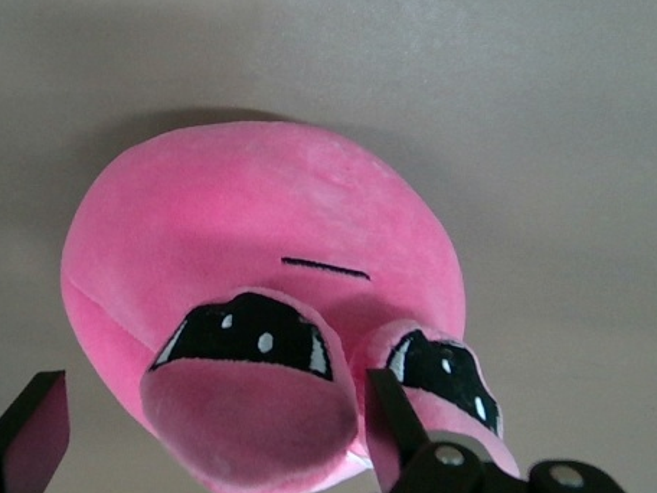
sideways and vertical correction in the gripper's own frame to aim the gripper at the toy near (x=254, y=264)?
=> 1.2 centimeters to the right, 2.8 centimeters up
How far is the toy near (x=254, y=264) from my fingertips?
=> 4.3 centimeters
